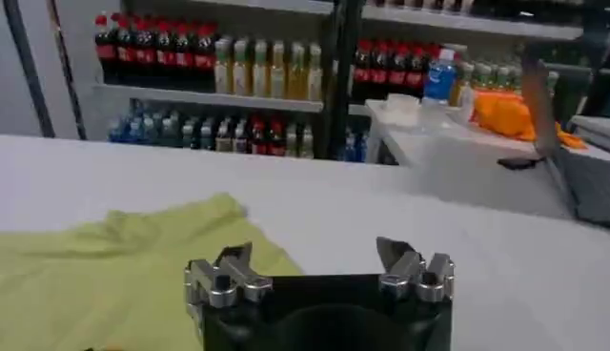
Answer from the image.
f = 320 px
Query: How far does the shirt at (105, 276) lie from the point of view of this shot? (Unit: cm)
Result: The distance between the lens and the shirt at (105, 276) is 29.8 cm.
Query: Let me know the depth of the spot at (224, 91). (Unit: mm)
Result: The camera sees the spot at (224, 91) at a depth of 1233 mm.
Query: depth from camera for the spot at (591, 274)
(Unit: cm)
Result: The camera is separated from the spot at (591, 274) by 37.2 cm.
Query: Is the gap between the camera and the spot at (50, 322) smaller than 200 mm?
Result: no
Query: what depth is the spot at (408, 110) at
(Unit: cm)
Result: The estimated depth of the spot at (408, 110) from the camera is 97.8 cm.
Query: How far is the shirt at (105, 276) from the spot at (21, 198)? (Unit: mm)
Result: In the real scene, the shirt at (105, 276) and the spot at (21, 198) are separated by 211 mm, point to point.
